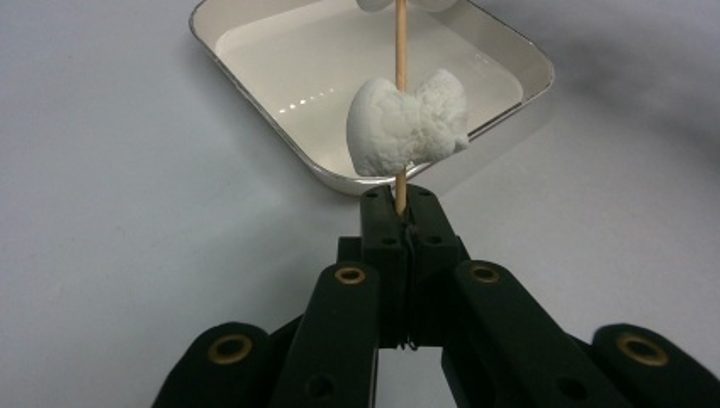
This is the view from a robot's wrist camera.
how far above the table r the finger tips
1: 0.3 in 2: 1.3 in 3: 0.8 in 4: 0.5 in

2

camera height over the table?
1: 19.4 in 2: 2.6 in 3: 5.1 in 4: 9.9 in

3

